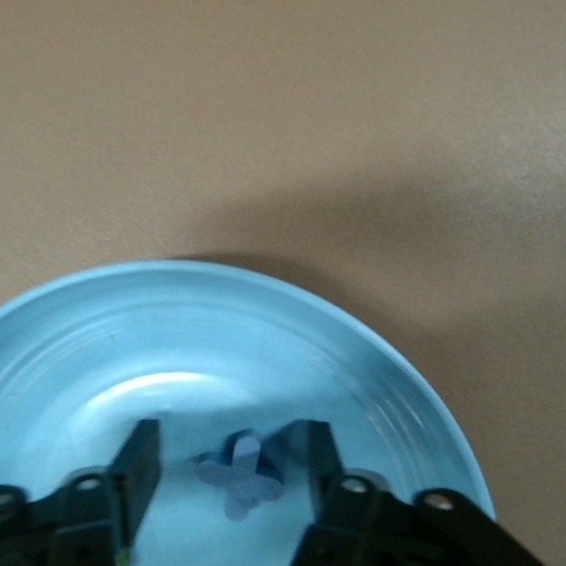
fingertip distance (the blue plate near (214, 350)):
4.2 cm
